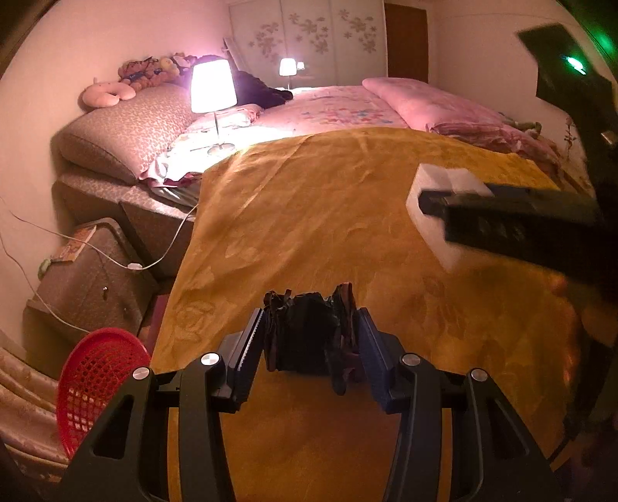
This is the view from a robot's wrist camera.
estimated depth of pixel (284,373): 118 mm
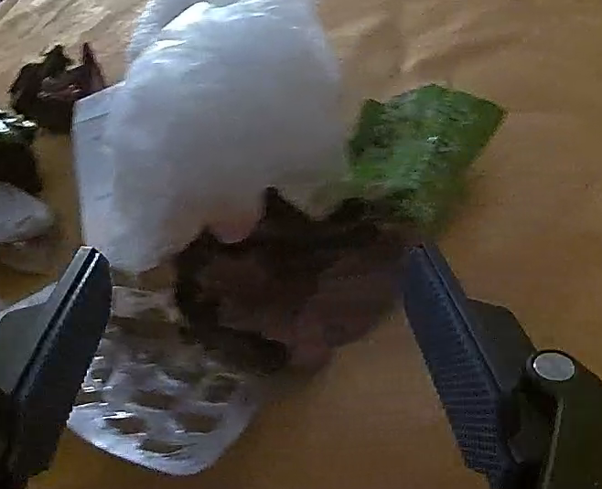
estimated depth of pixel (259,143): 168 mm
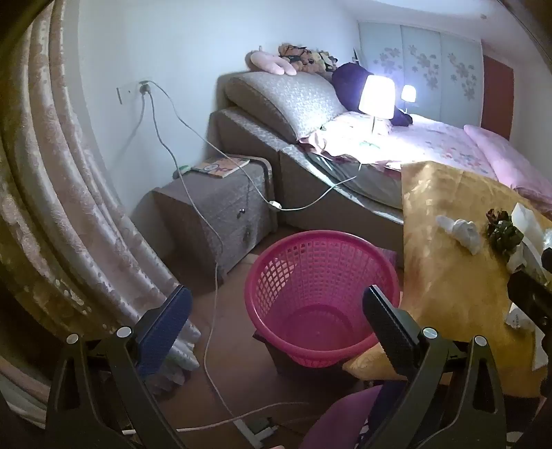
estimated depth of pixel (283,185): 1034 mm
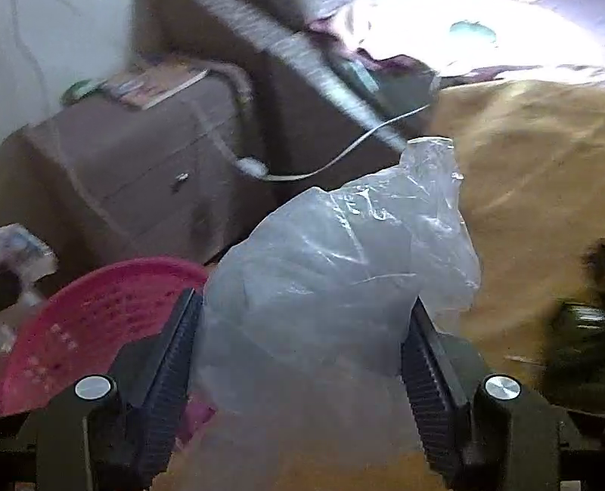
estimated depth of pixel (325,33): 919 mm
